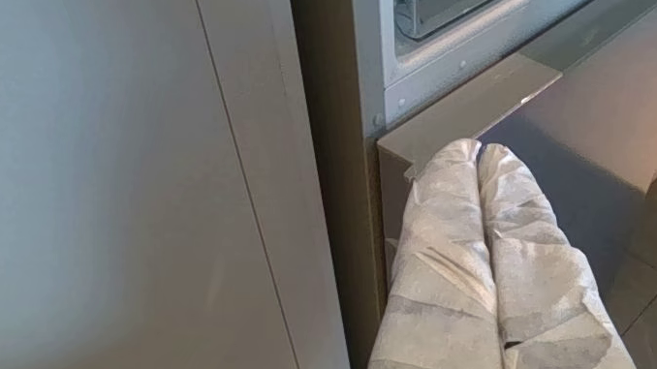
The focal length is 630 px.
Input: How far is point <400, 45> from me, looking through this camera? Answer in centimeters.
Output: 51.4
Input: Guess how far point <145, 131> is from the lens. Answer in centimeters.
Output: 40.1
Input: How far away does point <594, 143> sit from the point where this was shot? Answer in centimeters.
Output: 75.7
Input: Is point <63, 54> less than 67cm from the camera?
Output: yes
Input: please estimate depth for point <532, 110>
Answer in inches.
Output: 23.3
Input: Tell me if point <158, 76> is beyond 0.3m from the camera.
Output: yes
